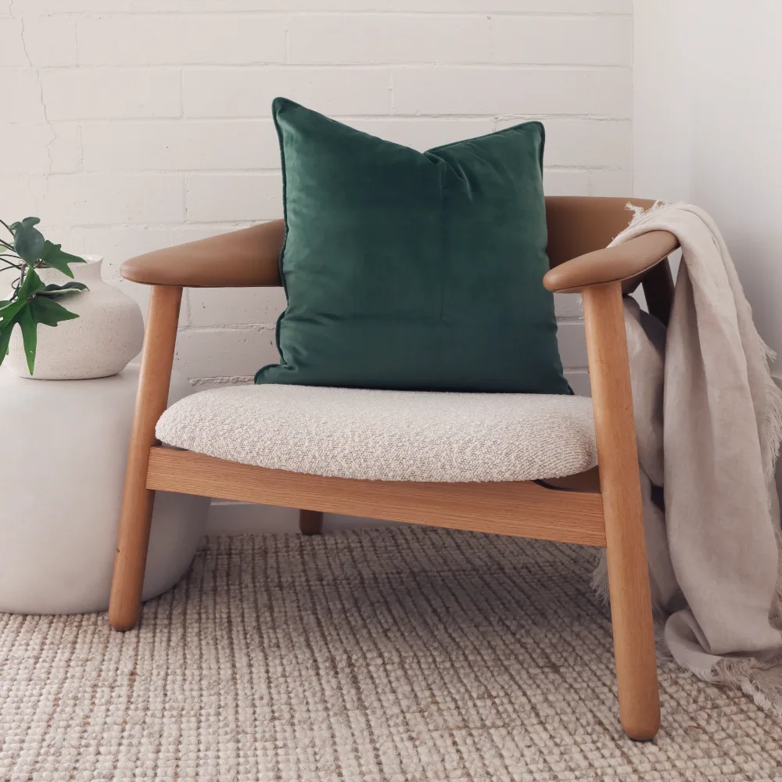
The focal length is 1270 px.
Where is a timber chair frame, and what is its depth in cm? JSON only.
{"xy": [433, 501], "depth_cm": 166.2}
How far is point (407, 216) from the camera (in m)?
1.96
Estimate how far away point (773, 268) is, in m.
1.94
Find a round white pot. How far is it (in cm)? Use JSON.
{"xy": [85, 331], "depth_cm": 196.5}
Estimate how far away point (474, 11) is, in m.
2.42
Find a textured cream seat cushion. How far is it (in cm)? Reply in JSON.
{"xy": [388, 432], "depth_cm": 161.3}
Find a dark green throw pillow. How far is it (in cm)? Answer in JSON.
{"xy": [412, 262], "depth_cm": 195.1}
